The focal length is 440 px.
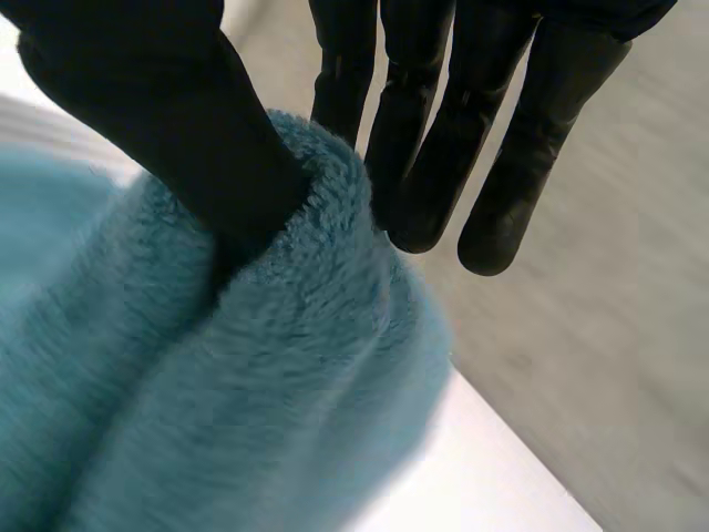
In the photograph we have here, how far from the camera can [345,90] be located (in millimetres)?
154

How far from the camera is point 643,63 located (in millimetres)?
507

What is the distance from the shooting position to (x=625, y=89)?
51.5 cm

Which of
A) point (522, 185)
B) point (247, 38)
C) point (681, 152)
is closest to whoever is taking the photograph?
point (522, 185)

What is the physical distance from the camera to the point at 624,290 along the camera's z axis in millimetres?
512

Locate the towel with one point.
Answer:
(223, 388)

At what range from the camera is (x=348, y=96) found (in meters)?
0.155

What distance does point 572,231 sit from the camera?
0.540 metres

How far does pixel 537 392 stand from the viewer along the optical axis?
0.556 metres

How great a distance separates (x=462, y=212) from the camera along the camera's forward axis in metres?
0.608

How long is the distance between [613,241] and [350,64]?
48.6 centimetres

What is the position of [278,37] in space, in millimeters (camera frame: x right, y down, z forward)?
(-129, -404, 779)

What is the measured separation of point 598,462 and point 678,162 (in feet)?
1.191

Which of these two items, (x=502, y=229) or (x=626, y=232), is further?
(x=626, y=232)

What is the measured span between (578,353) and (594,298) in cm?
6.9

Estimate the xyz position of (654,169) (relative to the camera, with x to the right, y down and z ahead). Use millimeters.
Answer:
(351, -108, 499)

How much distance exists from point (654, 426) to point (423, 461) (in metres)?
0.284

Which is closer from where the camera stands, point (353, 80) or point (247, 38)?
point (353, 80)
